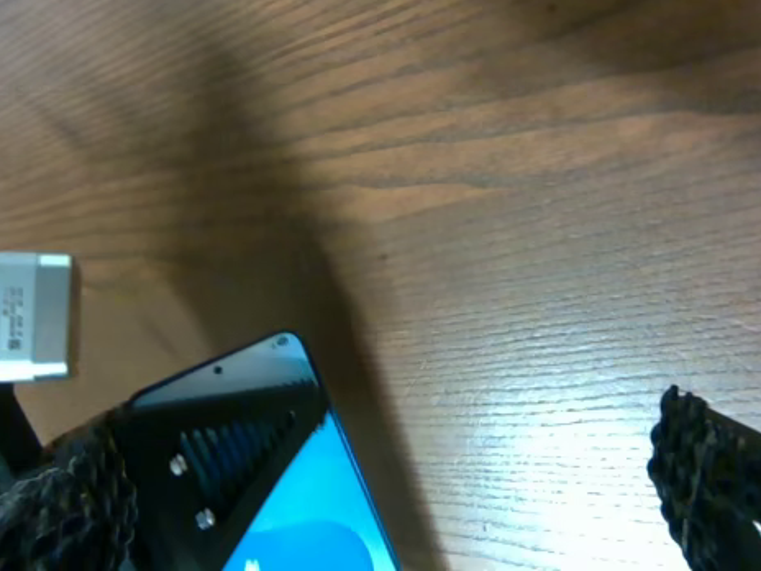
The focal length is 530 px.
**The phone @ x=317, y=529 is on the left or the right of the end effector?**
I'd say left.

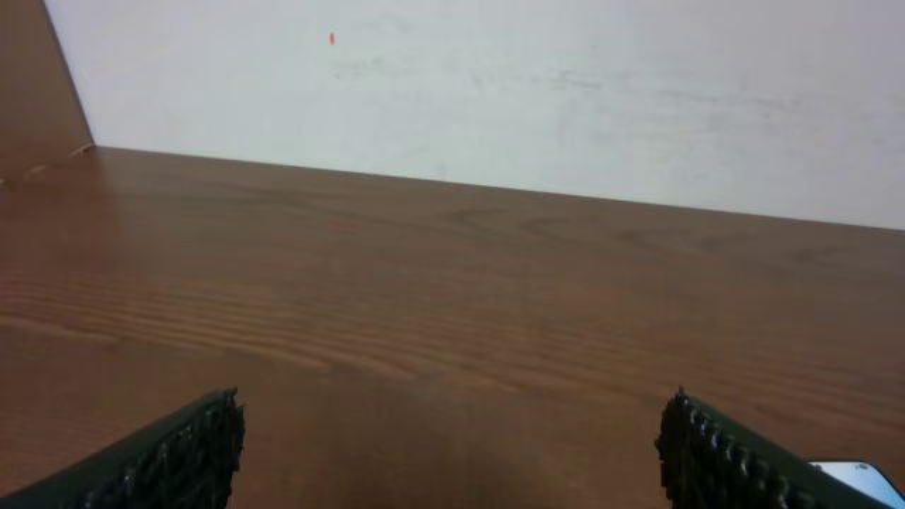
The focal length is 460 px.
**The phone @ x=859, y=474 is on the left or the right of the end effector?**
I'd say right.

